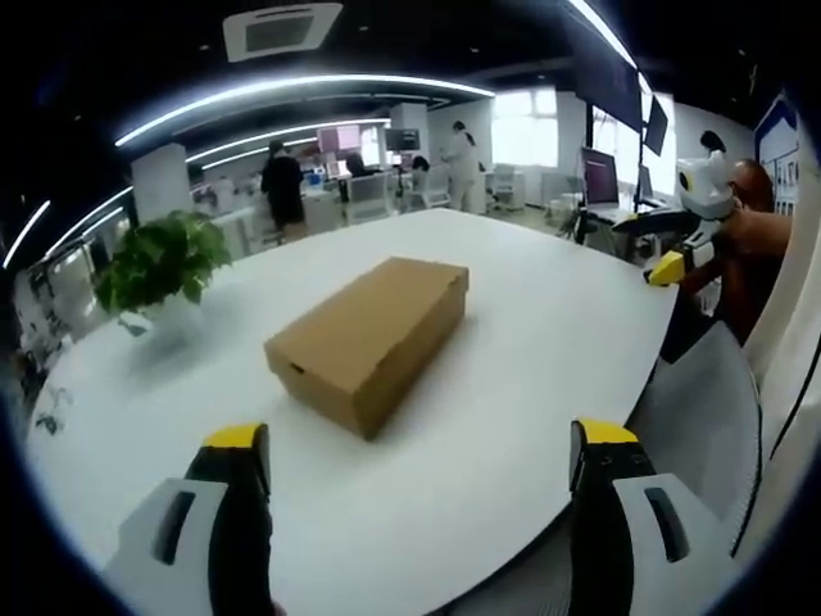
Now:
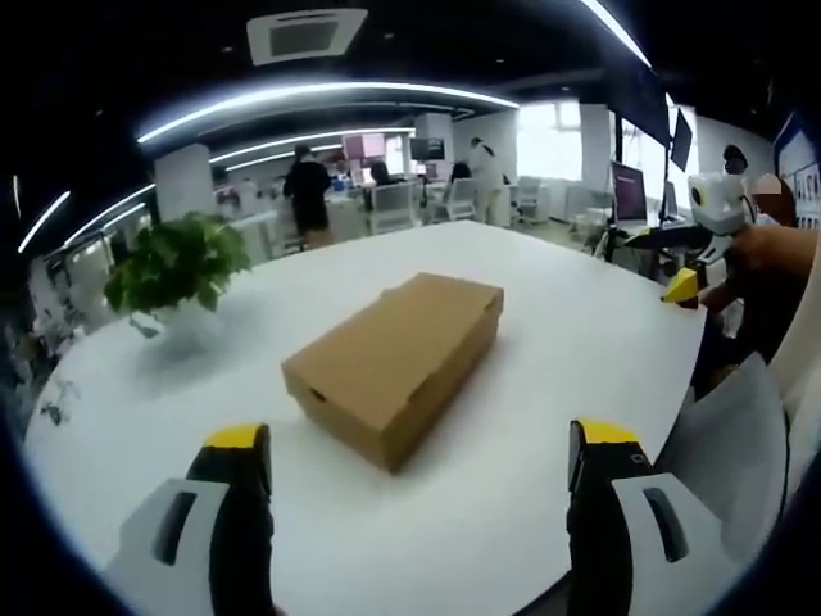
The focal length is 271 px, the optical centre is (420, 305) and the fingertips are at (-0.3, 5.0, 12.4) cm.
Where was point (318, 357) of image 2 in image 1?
[297, 335]
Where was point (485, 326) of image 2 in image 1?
[451, 302]
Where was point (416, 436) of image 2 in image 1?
[389, 405]
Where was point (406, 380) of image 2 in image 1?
[375, 350]
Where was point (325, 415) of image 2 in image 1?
[304, 388]
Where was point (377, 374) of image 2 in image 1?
[349, 346]
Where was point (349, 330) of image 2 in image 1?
[325, 310]
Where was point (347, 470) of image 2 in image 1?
[327, 440]
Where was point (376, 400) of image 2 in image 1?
[347, 369]
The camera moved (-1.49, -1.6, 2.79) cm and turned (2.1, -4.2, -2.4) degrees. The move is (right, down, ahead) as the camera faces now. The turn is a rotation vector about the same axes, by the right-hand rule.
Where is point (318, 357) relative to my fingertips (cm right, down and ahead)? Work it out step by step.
In image 1: (297, 335)
Lens distortion: small
Without the rotation = (297, 335) rotated by (-2.1, 4.2, 2.4) degrees = (318, 339)
Parallax in y = 339 - 357 = -18 px
Pixels from centre = 339 - 305 = 34 px
Depth = (focal length * move down - pixels from centre * move ahead) / parallax = (271 * (-1.6) - 34 * 2.79) / (-18) = (-433.6 - 94.86) / (-18) = -528.46 / (-18) = 29.4 cm
Right of the camera ≈ -11.7 cm
Down from the camera ≈ 6.0 cm
Offset = (right, down, depth) - fingertips = (-11.7, 6.0, 29.4) - (-0.3, 5.0, 12.4) = (-11.4, 1.0, 17.0) cm
Would closing now pinch that exact spot? no
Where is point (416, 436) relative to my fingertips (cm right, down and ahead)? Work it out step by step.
In image 1: (389, 405)
Lens distortion: too large to triangulate
Depth ≈ 26.8 cm
Right of the camera ≈ -0.4 cm
Down from the camera ≈ 14.1 cm
Offset = (right, down, depth) - fingertips = (-0.4, 14.1, 26.8) - (-0.3, 5.0, 12.4) = (-0.1, 9.1, 14.4) cm
Would closing now pinch that exact spot? no
